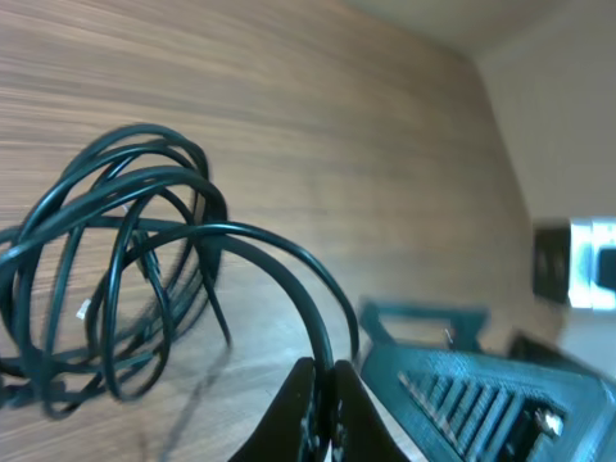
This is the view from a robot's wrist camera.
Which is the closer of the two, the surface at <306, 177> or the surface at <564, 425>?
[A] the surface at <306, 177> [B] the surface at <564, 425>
B
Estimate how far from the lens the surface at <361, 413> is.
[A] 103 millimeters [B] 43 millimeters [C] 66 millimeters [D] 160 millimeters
C
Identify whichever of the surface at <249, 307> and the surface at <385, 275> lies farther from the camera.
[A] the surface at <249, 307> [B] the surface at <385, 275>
B
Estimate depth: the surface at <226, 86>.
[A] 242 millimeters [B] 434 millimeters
B
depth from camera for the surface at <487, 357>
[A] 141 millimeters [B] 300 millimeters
A
